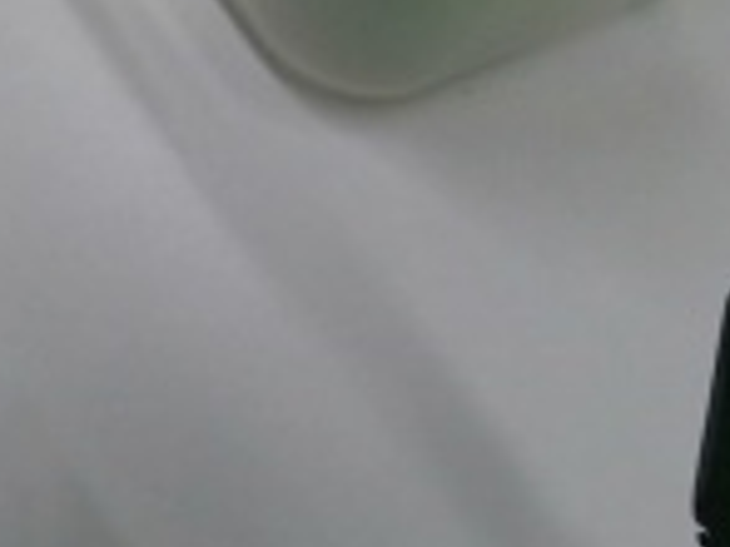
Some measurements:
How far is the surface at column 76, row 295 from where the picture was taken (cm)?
16.2 cm.
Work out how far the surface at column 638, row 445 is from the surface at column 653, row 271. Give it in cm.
4.0 cm.
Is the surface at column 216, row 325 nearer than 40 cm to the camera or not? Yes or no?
Yes.
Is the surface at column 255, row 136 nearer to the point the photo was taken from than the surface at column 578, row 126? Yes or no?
Yes.
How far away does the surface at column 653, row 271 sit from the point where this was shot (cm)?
22.3 cm.
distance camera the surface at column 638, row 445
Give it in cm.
19.8 cm.
